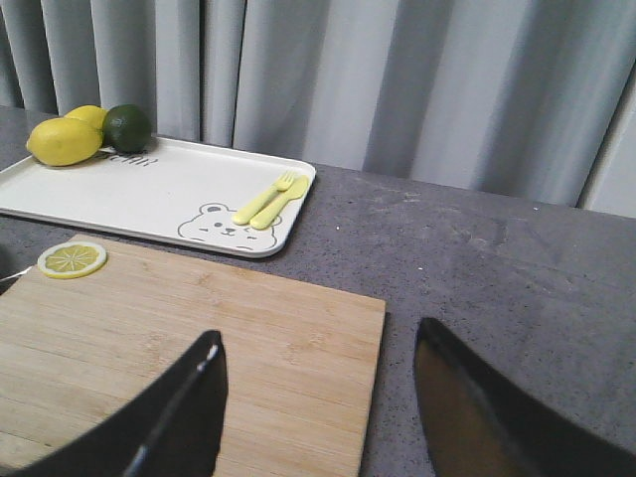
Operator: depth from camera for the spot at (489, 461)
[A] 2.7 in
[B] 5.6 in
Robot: A
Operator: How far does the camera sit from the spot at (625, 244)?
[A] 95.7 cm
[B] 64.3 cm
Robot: B
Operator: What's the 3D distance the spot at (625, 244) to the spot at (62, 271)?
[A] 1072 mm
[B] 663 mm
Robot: B
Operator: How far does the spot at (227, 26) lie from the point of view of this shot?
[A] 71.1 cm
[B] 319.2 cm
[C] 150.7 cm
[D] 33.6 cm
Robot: A
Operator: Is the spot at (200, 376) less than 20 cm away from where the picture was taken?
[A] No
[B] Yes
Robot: B
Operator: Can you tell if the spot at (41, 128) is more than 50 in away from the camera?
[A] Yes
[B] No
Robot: B
